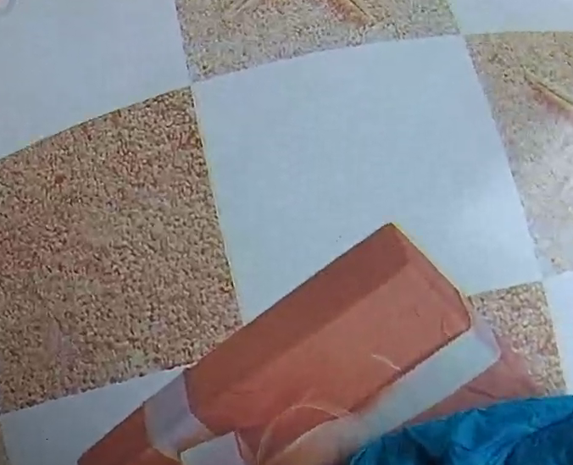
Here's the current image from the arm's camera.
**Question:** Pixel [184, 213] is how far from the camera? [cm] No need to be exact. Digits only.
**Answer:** 11

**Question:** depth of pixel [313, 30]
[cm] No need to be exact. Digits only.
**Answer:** 12

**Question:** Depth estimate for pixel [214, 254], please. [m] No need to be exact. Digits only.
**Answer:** 0.11

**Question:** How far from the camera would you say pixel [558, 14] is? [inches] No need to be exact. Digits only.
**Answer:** 5

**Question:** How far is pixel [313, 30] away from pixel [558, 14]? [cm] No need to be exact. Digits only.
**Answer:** 7

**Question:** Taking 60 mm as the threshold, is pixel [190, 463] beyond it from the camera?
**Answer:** Yes.

